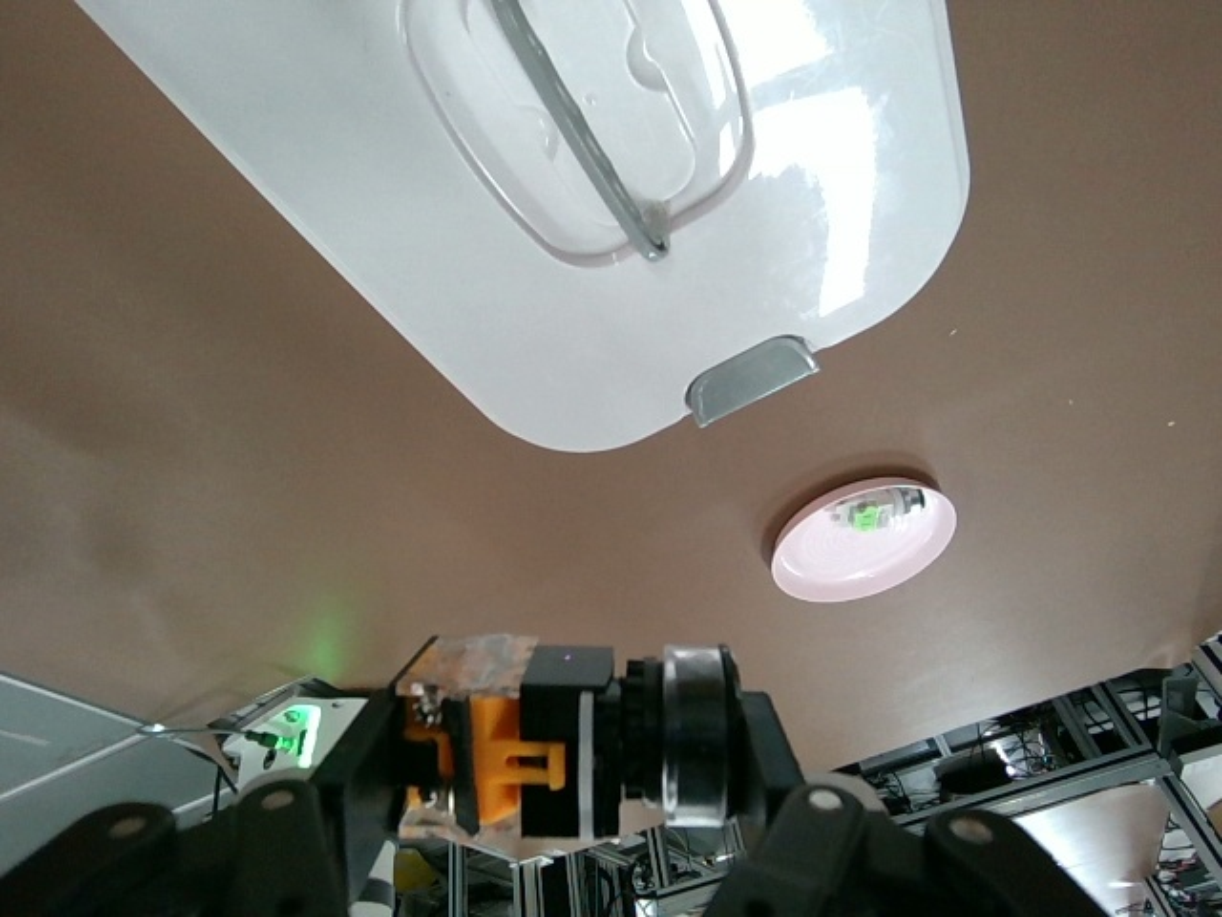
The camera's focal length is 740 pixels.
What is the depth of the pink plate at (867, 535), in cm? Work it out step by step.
True size ~ 17.8 cm
Edge pixels: (774, 574), (950, 504)
Size in the image = sqrt((950 - 774)**2 + (574 - 504)**2) = 189 px
Depth = focal length * true size / size in the image = 740 * 17.8 / 189 = 69.7 cm
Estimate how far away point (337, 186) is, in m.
0.264
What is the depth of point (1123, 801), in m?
1.681
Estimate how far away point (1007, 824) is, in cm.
10.5
